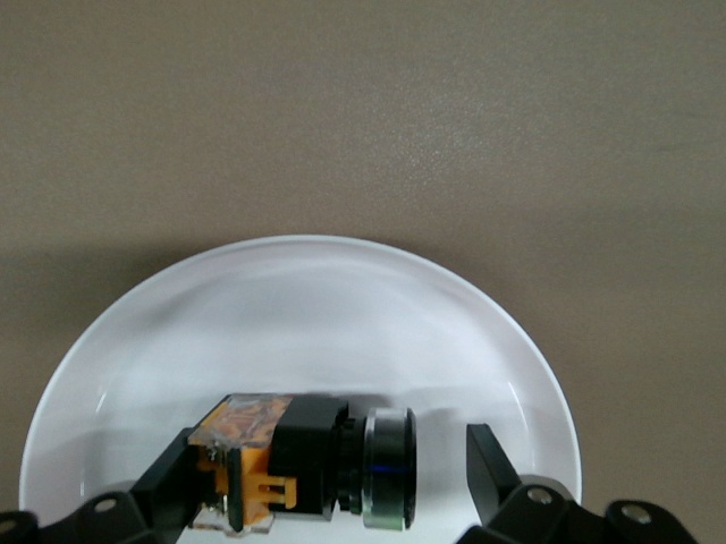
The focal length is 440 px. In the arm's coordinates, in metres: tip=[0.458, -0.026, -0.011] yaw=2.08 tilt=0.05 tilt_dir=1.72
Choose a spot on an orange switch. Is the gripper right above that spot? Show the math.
Orange switch: pixel (307, 459)
Where the gripper would land: (336, 433)
Gap right in the picture ≈ -0.008 m
Gap up in the picture ≈ 0.011 m, after correcting for the viewing angle (in raw pixels, the point is below the landing spot)
Picture right, in the arm's axes = (cos(yaw), sin(yaw)) = (cos(2.08), sin(2.08)) = (-0.487, 0.873)
Picture up, in the arm's axes = (-sin(yaw), cos(yaw)) = (-0.873, -0.487)
Move = gap right × picture right + gap up × picture up = -0.008 × (-0.487, 0.873) + 0.011 × (-0.873, -0.487) = (-0.006, -0.012) m
Goal = tip + move = (0.458, -0.026) + (-0.006, -0.012) = (0.452, -0.038) m
Length of the move = √((-0.006)² + (-0.012)²) = 0.013 m
Lined up (within 0.02 m)? 0.013 < 0.02, so yes
